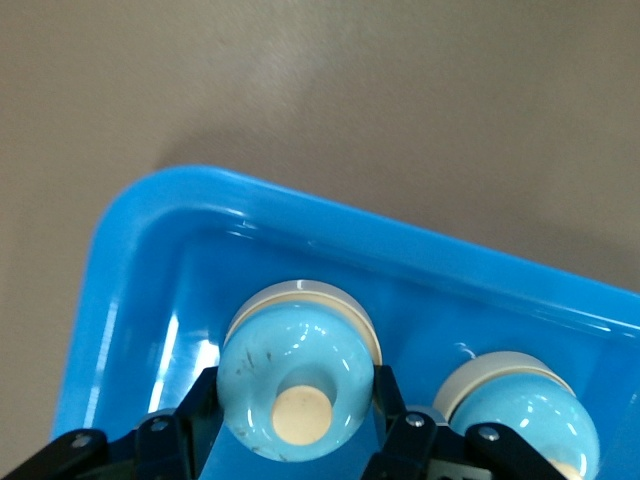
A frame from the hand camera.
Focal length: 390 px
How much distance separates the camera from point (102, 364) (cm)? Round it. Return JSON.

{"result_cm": 13}

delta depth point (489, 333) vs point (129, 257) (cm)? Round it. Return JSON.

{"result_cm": 5}

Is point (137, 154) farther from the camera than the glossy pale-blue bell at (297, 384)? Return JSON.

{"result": true}

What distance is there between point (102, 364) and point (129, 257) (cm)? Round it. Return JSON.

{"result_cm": 4}

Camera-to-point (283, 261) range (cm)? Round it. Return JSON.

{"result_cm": 16}

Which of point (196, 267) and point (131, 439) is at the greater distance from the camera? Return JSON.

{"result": "point (196, 267)"}

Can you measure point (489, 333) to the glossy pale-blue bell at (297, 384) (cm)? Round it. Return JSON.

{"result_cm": 10}

